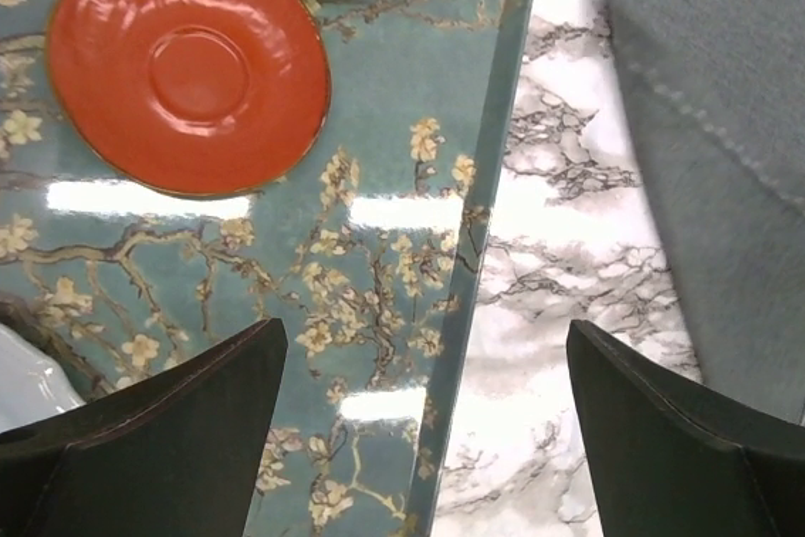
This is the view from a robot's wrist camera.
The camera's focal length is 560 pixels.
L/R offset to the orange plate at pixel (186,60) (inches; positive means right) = -4.6
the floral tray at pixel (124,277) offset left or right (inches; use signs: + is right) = -5.9
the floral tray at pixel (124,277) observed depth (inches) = 10.5
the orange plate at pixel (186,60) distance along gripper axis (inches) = 6.2
